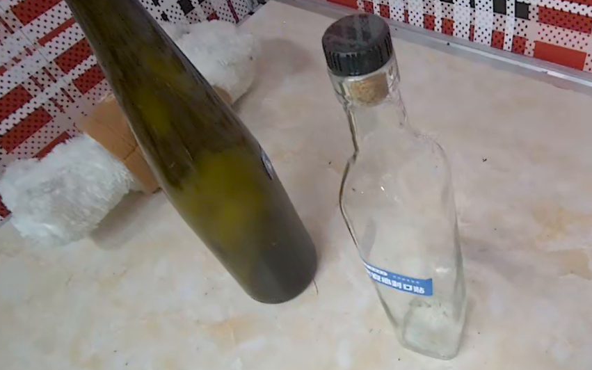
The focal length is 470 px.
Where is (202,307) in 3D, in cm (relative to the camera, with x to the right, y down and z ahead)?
(-8.6, 11.3, 48.5)

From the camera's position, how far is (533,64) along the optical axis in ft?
1.78

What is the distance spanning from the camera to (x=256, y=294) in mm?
443

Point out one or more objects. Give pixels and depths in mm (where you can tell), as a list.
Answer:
- clear square bottle (403, 220)
- blue label (400, 283): 281 mm
- white plush toy (81, 186): 544 mm

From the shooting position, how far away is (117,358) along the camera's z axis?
48.4 centimetres

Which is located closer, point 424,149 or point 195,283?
point 424,149

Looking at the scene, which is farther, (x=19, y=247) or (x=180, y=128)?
(x=19, y=247)

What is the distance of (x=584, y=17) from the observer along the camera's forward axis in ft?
1.63

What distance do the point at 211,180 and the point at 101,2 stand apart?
115 millimetres

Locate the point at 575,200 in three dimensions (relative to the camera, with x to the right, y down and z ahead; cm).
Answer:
(26.9, 1.2, 40.3)

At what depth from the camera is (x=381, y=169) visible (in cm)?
23.3

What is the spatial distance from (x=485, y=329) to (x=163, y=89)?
0.29 m

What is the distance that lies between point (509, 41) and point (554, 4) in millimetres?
84

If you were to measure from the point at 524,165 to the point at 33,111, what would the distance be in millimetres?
640

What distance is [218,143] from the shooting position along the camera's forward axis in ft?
1.11

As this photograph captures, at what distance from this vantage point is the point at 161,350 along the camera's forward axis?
1.545ft

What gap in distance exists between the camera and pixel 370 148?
227 mm

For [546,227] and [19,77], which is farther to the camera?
[19,77]
